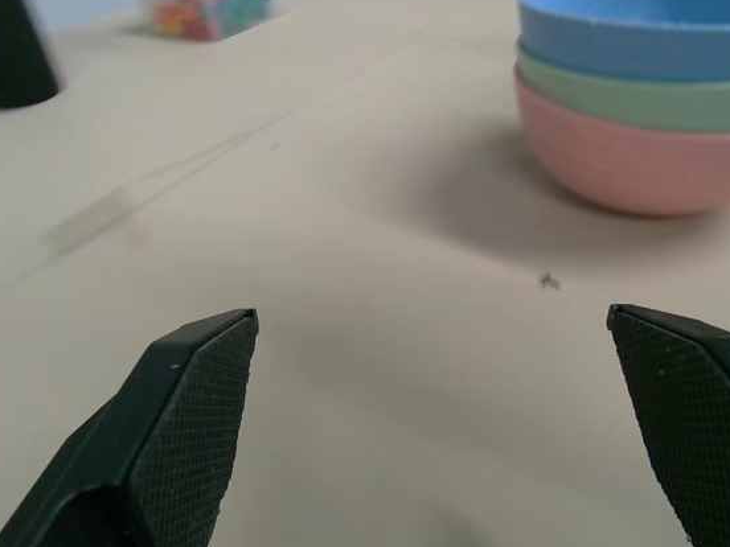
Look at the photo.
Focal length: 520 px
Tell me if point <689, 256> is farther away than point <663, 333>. yes
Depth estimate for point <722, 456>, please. 6.5 cm
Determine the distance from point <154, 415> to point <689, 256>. 22.9 cm
